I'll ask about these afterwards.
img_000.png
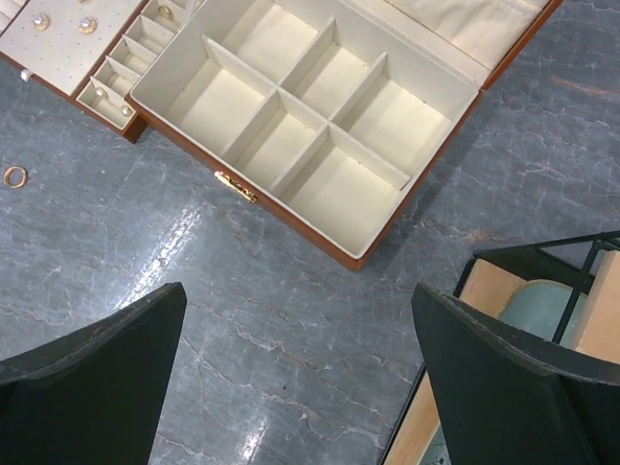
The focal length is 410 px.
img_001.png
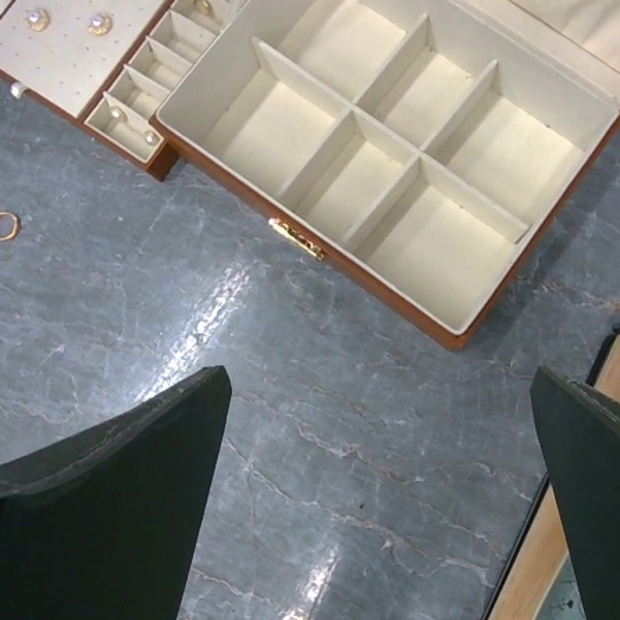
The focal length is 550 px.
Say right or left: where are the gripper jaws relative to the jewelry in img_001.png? right
